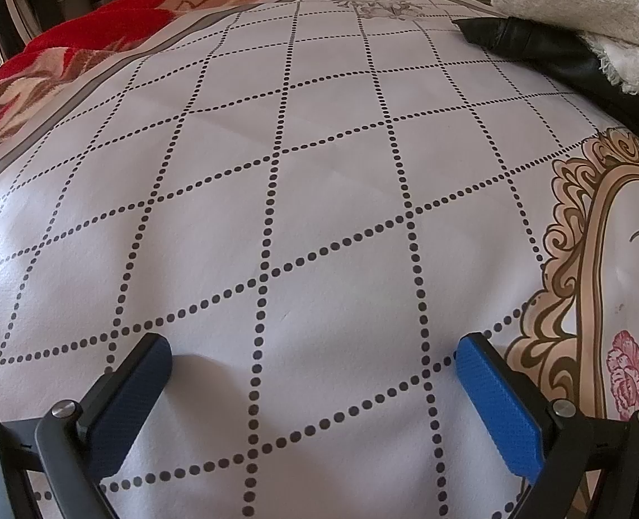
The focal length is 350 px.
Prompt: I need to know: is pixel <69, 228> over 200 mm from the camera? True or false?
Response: false

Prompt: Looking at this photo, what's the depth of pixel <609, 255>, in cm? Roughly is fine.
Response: 12 cm.

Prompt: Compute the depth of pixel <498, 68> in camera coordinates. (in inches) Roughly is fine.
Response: Its depth is about 8 in.

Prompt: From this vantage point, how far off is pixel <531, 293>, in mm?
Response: 114 mm or so.

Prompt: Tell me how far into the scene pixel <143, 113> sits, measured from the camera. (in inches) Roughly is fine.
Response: Somewhere near 7 in.

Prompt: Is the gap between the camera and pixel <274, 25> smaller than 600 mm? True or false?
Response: true

